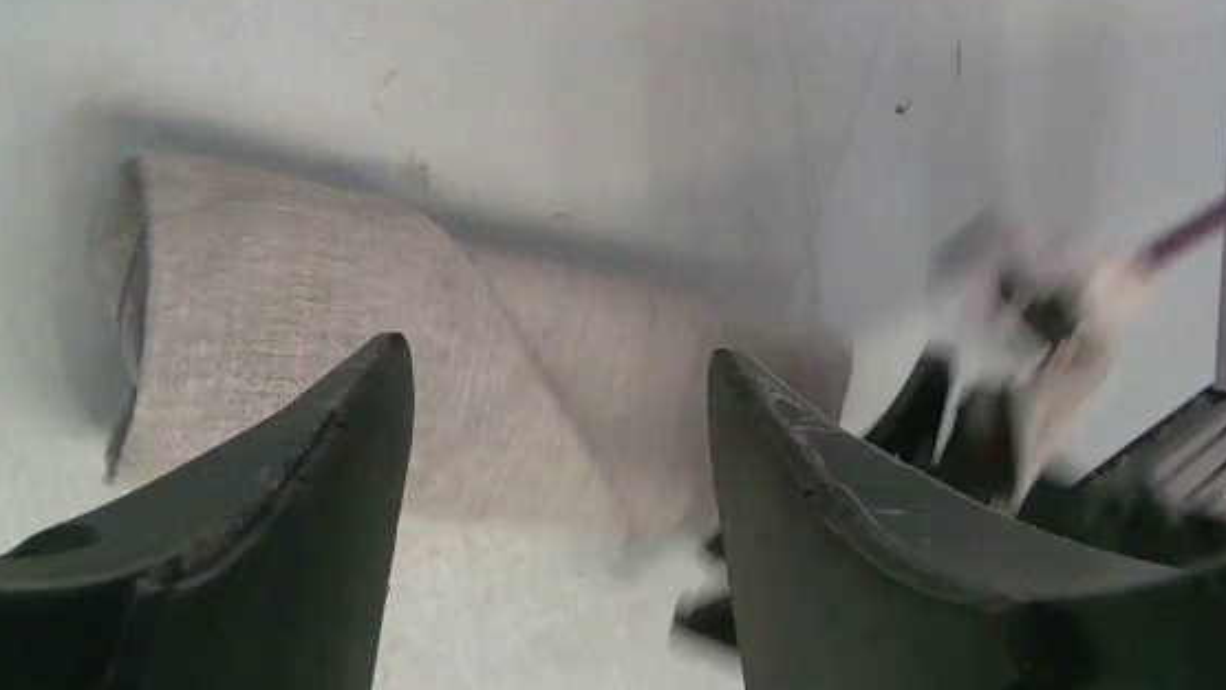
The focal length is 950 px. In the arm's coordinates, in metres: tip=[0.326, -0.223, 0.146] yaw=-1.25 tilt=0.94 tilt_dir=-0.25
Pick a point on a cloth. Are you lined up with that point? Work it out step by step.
Cloth: pixel (265, 267)
Spot straight below the gripper: (279, 273)
Gap right in the image: about -0.004 m
Gap up in the image: about 0.001 m
Image right, in the arm's axes = (cos(yaw), sin(yaw)) = (cos(-1.25), sin(-1.25)) = (0.315, -0.949)
Image up, in the arm's axes = (-sin(yaw), cos(yaw)) = (0.949, 0.315)
Move = gap right * image right + gap up * image up = -0.004 * (0.315, -0.949) + 0.001 * (0.949, 0.315) = (0.000, 0.004) m
New position = tip + move = (0.326, -0.223) + (0.000, 0.004) = (0.326, -0.219) m
Distance to move = sqrt(0.000^2 + 0.004^2) = 0.004 m
Lined up (within 0.02 m)? 0.004 < 0.02, so yes
